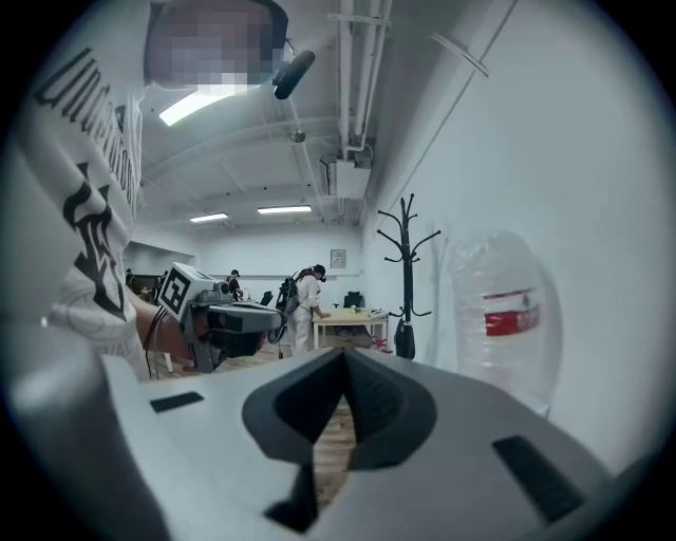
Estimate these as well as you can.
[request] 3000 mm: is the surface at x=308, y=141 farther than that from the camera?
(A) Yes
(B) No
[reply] (B) No
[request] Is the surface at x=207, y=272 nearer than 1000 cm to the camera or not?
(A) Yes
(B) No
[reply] (A) Yes
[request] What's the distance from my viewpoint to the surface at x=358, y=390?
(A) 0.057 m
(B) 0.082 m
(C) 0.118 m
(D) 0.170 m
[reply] (B) 0.082 m
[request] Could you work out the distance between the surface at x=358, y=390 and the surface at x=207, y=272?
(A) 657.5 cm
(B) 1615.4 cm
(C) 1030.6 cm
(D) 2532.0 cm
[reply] (A) 657.5 cm
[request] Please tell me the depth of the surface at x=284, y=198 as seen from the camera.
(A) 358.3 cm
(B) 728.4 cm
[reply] (A) 358.3 cm
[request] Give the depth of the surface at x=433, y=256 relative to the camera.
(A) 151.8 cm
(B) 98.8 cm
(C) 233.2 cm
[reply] (B) 98.8 cm
